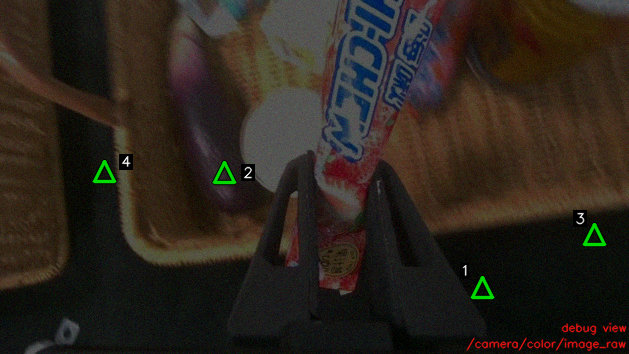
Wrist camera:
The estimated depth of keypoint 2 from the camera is 8.3 in.
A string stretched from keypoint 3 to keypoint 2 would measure 9.9 in.
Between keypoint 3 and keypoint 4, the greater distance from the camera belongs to keypoint 4.
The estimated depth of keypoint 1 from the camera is 8.6 in.
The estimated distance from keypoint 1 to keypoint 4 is 12.2 in.
